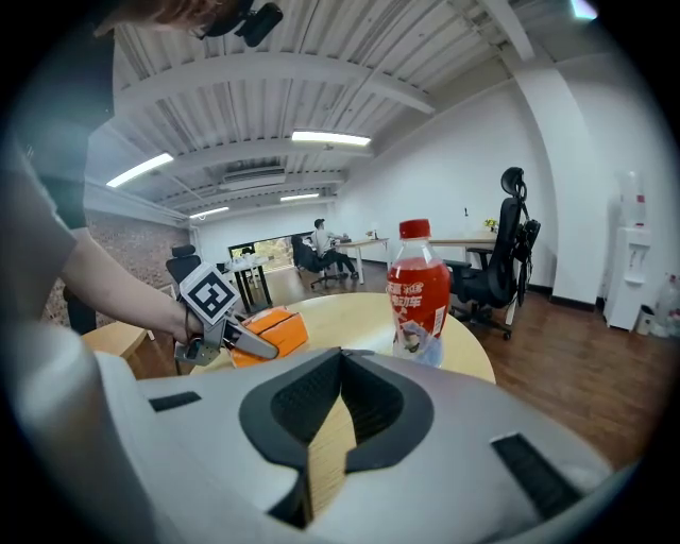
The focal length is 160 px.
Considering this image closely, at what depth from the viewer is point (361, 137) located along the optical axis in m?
1.90

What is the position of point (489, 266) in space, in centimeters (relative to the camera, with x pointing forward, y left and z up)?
(80.1, -91.0, 2.3)

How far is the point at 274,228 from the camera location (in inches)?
188.90

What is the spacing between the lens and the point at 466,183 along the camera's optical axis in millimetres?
1689

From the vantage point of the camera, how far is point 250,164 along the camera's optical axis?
2749 mm

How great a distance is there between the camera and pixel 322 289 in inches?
111.61

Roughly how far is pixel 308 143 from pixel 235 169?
1.74 meters

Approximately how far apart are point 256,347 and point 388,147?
3504 millimetres

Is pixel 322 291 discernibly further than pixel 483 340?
Yes

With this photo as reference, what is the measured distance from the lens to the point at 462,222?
1.94 m

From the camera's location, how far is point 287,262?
16.958ft

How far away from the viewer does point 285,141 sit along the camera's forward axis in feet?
7.43

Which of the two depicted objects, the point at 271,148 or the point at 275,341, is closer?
the point at 275,341

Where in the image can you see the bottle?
(415,293)

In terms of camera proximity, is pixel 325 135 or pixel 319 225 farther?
pixel 319 225

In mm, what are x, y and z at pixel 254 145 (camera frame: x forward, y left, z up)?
(2073, 1501, 2095)

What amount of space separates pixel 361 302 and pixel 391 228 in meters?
3.07

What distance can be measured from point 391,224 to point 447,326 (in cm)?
320.3
